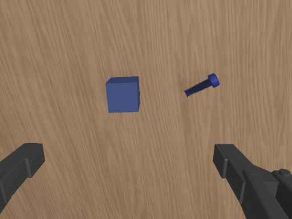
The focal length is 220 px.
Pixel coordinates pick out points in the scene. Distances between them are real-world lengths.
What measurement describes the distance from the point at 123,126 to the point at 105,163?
0.050 m

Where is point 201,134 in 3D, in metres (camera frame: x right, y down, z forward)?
(0.056, 0.025, 0.221)

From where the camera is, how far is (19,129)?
0.743 feet

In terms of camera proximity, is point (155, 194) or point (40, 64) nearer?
point (40, 64)

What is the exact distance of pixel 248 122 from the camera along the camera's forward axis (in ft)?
0.706

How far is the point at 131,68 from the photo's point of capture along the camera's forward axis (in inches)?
7.92

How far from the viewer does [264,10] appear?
0.595ft

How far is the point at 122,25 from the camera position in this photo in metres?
0.189

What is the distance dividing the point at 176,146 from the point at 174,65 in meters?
0.084

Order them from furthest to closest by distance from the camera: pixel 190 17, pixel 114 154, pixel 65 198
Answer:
1. pixel 65 198
2. pixel 114 154
3. pixel 190 17

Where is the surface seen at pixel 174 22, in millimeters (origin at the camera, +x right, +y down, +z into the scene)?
(25, -75, 187)

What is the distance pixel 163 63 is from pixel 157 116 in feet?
0.172

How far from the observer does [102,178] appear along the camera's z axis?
0.244 m

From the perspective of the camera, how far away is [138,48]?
19.5 cm

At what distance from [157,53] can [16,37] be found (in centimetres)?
12.8

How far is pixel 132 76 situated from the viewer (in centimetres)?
20.3

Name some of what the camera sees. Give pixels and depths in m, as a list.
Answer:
- bolt (203, 85): 0.195 m
- cube (123, 94): 0.183 m

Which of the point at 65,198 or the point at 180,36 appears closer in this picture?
the point at 180,36
